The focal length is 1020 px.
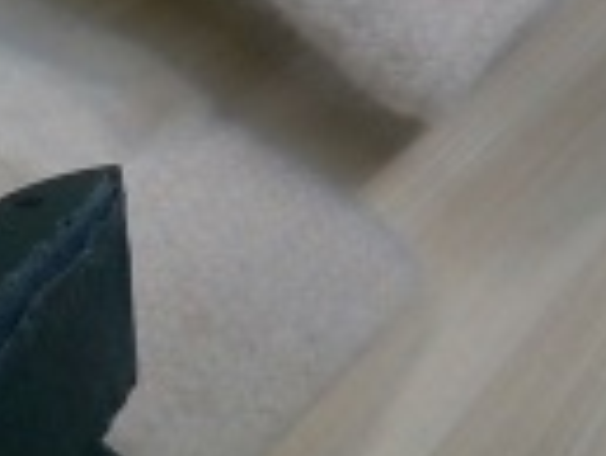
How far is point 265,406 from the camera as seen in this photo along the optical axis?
0.16 m

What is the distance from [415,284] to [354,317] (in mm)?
18

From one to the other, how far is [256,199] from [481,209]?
2.18 inches

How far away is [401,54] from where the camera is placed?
17.6 centimetres

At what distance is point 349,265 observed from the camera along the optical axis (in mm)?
177

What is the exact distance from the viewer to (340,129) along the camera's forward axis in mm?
224

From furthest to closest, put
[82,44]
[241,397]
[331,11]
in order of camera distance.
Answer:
1. [82,44]
2. [331,11]
3. [241,397]

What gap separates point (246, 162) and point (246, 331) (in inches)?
1.50

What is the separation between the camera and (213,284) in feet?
0.55

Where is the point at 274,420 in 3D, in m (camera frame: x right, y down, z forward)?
(-0.004, 0.029, 0.157)

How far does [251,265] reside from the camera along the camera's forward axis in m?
0.17

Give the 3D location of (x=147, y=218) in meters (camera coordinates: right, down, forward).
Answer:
(-0.025, -0.002, 0.175)

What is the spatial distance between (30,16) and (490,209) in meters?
0.11

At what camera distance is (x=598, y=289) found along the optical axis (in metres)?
0.20

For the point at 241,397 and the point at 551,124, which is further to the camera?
the point at 551,124

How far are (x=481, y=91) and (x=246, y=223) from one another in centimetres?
8.5

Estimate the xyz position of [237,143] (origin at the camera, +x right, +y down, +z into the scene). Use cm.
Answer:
(-1.2, -1.6, 19.3)

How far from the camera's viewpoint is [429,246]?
205 millimetres

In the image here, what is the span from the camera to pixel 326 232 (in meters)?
0.18

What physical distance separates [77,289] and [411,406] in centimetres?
10.5

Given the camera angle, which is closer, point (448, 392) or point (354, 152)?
point (448, 392)

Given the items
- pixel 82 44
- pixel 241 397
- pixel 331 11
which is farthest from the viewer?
pixel 82 44

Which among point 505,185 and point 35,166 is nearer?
point 35,166
